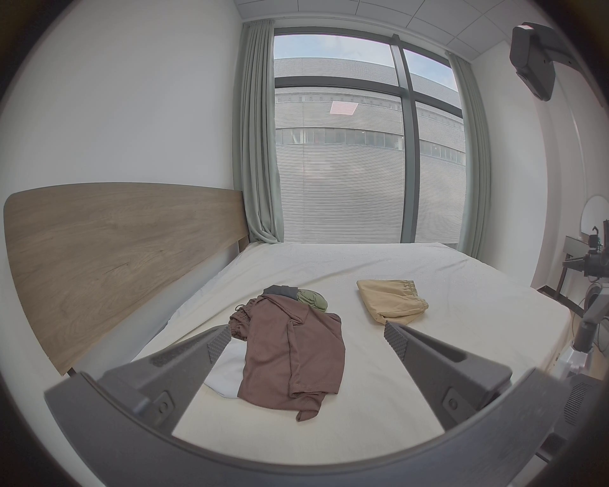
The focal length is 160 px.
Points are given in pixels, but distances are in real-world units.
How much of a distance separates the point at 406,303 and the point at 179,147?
1187mm

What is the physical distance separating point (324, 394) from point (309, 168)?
5.151 feet

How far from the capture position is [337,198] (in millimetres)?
1534

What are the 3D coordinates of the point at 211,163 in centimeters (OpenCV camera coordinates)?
(-60.3, -52.0, 91.1)

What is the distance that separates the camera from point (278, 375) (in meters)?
0.308

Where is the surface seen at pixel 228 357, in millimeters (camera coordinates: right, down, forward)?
(-176, 263, 312)

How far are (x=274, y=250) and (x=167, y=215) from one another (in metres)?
0.813

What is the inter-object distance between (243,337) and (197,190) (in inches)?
28.97

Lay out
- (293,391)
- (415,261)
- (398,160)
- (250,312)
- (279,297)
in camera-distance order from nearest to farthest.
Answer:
(293,391)
(250,312)
(279,297)
(415,261)
(398,160)

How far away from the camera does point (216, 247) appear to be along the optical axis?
895mm

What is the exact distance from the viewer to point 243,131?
1.154 metres

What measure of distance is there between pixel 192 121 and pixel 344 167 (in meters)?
1.291

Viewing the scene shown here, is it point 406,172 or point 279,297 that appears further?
point 406,172

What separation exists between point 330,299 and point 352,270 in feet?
1.050

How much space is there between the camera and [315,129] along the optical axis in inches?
53.81

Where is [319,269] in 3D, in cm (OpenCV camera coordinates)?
(8.8, 14.4, 92.6)

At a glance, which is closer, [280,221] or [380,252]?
[380,252]

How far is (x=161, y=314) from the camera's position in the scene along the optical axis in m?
0.461

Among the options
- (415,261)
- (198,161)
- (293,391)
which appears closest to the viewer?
(293,391)

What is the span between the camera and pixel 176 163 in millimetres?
599

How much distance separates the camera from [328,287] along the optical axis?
732 millimetres

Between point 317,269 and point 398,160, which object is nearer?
point 317,269

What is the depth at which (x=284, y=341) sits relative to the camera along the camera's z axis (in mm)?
397
